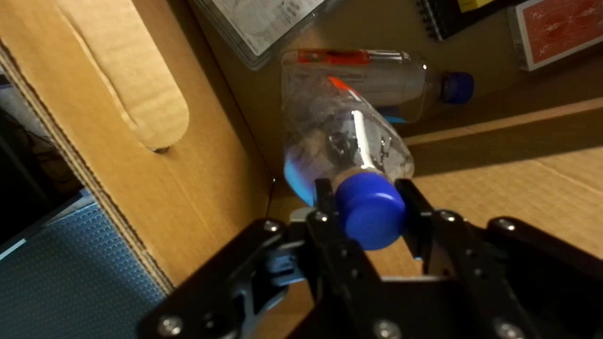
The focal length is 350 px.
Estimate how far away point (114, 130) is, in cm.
15.0
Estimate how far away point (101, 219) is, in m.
1.386
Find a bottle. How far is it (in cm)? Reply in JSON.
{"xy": [346, 149], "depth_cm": 18.0}
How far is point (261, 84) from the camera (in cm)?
35.7
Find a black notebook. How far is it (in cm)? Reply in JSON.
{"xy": [446, 21], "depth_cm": 33.1}
